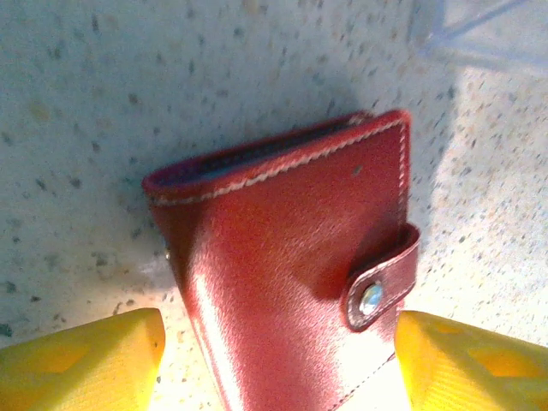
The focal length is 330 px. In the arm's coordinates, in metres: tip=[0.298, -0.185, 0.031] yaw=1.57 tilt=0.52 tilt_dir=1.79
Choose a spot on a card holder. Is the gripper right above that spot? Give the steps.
Card holder: pixel (291, 249)
Where the gripper would land: (278, 327)
Gap right in the image ≈ 0.003 m
Gap up in the image ≈ 0.025 m
Image right, in the arm's axes = (cos(yaw), sin(yaw)) = (cos(1.57), sin(1.57)) = (0.001, 1.000)
Image up, in the arm's axes = (-sin(yaw), cos(yaw)) = (-1.000, 0.001)
Move = gap right · image right + gap up · image up = 0.003 · (0.001, 1.000) + 0.025 · (-1.000, 0.001) = (-0.025, 0.003) m
New position = tip + move = (0.298, -0.185) + (-0.025, 0.003) = (0.273, -0.182) m
Distance to move = √((-0.025)² + 0.003²) = 0.025 m
Lined up (within 0.02 m)? 0.025 ≥ 0.02, so no
